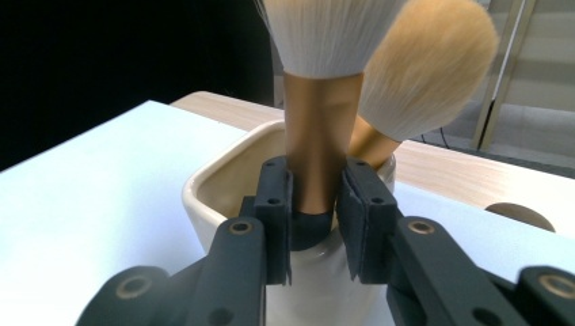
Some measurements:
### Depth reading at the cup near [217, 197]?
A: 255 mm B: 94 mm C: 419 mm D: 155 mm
D

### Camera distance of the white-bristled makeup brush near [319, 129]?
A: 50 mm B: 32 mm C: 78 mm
C

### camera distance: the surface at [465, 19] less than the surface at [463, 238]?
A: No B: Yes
B

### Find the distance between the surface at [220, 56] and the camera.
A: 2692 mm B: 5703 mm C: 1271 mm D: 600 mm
C

